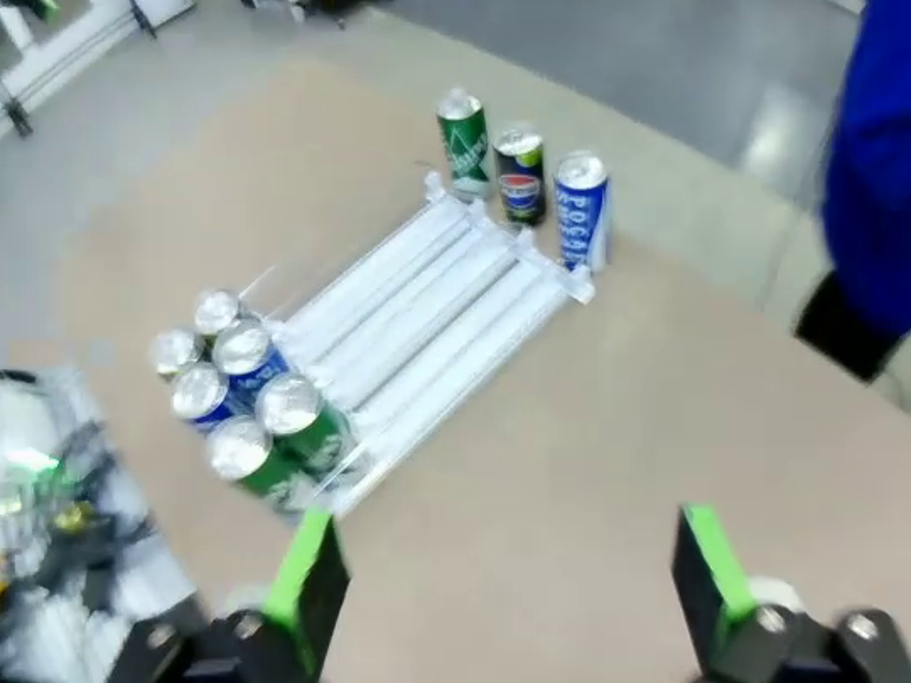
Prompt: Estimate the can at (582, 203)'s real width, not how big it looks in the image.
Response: about 1.9 inches

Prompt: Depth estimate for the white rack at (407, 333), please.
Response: about 24.5 inches

